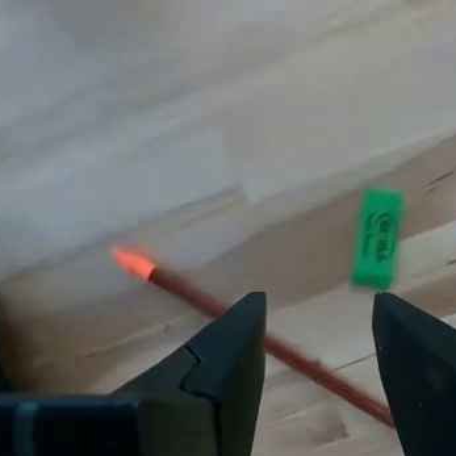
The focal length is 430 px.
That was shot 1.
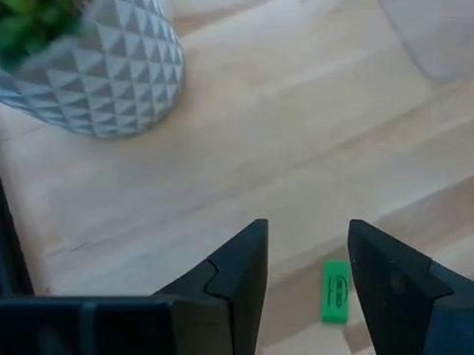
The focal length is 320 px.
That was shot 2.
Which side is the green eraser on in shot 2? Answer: right
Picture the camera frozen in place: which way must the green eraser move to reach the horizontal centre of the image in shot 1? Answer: left
